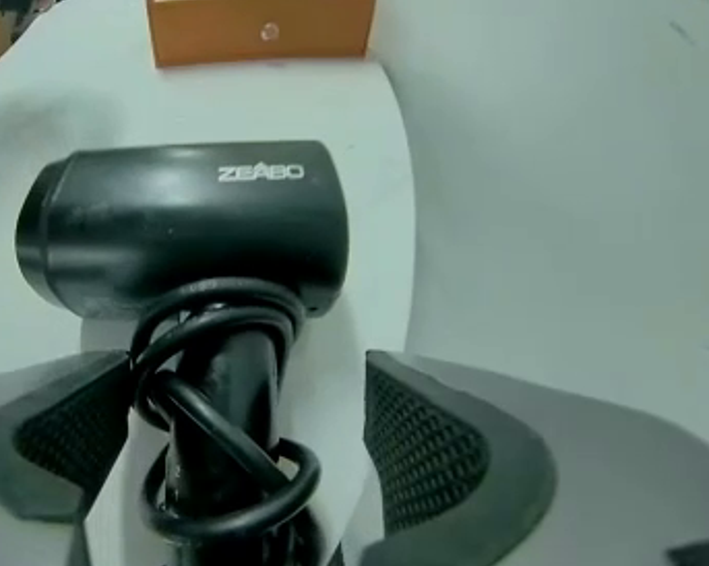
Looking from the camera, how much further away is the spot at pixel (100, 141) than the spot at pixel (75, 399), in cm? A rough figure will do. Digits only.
11
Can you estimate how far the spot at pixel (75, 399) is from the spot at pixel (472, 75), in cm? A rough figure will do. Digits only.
30
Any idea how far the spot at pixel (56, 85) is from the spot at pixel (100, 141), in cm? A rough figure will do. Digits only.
15
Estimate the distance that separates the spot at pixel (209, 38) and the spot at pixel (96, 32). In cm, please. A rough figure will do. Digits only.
24
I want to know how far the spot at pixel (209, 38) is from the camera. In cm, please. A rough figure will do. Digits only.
23
